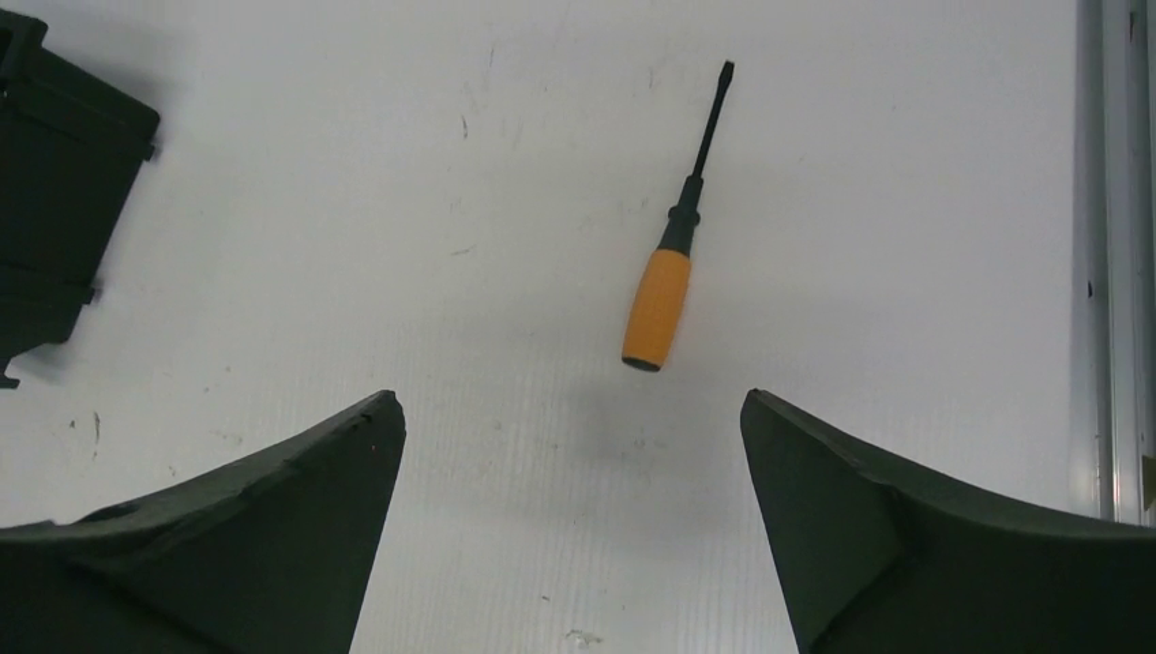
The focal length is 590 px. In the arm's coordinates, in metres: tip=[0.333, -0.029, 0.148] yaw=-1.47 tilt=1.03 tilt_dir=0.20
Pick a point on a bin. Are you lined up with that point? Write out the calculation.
Bin: pixel (55, 190)
Where the gripper would land, going straight down: (618, 403)
Error right in the image ≈ -0.288 m
Error up in the image ≈ 0.110 m
Image right, in the arm's axes = (cos(yaw), sin(yaw)) = (cos(-1.47), sin(-1.47)) = (0.101, -0.995)
Image up, in the arm's axes = (-sin(yaw), cos(yaw)) = (0.995, 0.101)
Move = error right * image right + error up * image up = -0.288 * (0.101, -0.995) + 0.110 * (0.995, 0.101) = (0.080, 0.298) m
Goal = tip + move = (0.333, -0.029) + (0.080, 0.298) = (0.413, 0.269) m
Distance to move = sqrt(0.080^2 + 0.298^2) = 0.309 m
Lined up (within 0.02 m)? 0.309 >= 0.02, so no
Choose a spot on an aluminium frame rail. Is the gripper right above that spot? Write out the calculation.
Aluminium frame rail: pixel (1111, 245)
Where the gripper would land, going straight down: (618, 403)
Error right in the image ≈ 0.222 m
Error up in the image ≈ 0.069 m
Image right, in the arm's axes = (cos(yaw), sin(yaw)) = (cos(-1.47), sin(-1.47)) = (0.101, -0.995)
Image up, in the arm's axes = (-sin(yaw), cos(yaw)) = (0.995, 0.101)
Move = error right * image right + error up * image up = 0.222 * (0.101, -0.995) + 0.069 * (0.995, 0.101) = (0.091, -0.214) m
Goal = tip + move = (0.333, -0.029) + (0.091, -0.214) = (0.424, -0.243) m
Distance to move = sqrt(0.091^2 + (-0.214)^2) = 0.233 m
Lined up (within 0.02 m)? 0.233 >= 0.02, so no
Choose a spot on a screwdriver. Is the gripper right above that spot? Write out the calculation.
Screwdriver: pixel (660, 294)
Where the gripper would land, going straight down: (618, 403)
Error right in the image ≈ 0.021 m
Error up in the image ≈ 0.048 m
Image right, in the arm's axes = (cos(yaw), sin(yaw)) = (cos(-1.47), sin(-1.47)) = (0.101, -0.995)
Image up, in the arm's axes = (-sin(yaw), cos(yaw)) = (0.995, 0.101)
Move = error right * image right + error up * image up = 0.021 * (0.101, -0.995) + 0.048 * (0.995, 0.101) = (0.050, -0.016) m
Goal = tip + move = (0.333, -0.029) + (0.050, -0.016) = (0.383, -0.045) m
Distance to move = sqrt(0.050^2 + (-0.016)^2) = 0.052 m
Lined up (within 0.02 m)? 0.052 >= 0.02, so no
